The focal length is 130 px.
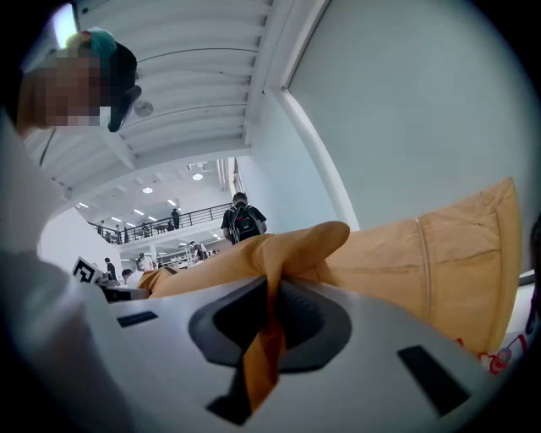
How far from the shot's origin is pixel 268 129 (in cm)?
131.7

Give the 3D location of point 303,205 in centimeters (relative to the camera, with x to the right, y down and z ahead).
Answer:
(27.9, -7.3, 109.4)

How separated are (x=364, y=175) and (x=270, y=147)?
3.533 ft

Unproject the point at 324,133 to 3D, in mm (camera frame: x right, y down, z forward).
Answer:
(411, -639, 865)

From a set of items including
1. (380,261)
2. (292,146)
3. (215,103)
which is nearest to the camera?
(380,261)

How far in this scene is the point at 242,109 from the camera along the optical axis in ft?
4.817

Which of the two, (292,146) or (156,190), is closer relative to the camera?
(292,146)

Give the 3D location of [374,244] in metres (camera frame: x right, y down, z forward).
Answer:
(0.510, 0.153, 0.529)

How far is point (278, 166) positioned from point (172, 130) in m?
1.575

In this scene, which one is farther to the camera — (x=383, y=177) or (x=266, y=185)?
(x=266, y=185)

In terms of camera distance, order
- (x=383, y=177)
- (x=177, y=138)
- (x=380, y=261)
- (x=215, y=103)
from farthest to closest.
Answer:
(x=177, y=138)
(x=215, y=103)
(x=383, y=177)
(x=380, y=261)

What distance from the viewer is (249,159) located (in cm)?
220.2

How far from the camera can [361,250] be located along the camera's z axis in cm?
60.0

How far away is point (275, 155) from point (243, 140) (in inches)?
39.64

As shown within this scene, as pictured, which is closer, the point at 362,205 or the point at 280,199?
the point at 362,205

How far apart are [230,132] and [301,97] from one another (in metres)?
1.310

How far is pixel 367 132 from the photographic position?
576 millimetres

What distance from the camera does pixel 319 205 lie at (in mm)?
910

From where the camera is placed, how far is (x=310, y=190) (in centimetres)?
96.4

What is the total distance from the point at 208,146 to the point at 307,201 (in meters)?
1.762

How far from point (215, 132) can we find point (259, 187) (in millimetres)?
1133

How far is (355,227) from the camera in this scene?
2.542 ft

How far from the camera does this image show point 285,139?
108.9cm
